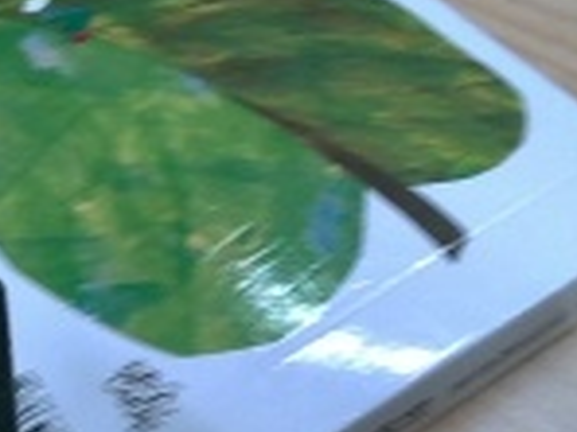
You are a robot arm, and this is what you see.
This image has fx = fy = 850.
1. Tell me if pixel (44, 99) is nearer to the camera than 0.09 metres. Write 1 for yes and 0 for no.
0
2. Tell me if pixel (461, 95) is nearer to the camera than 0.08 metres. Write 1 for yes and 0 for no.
0
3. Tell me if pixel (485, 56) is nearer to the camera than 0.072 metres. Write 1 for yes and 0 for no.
0
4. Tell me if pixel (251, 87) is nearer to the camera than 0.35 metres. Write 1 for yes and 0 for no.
1
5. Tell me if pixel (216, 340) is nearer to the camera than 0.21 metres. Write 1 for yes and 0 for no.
1
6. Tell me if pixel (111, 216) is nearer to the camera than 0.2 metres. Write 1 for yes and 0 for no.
1
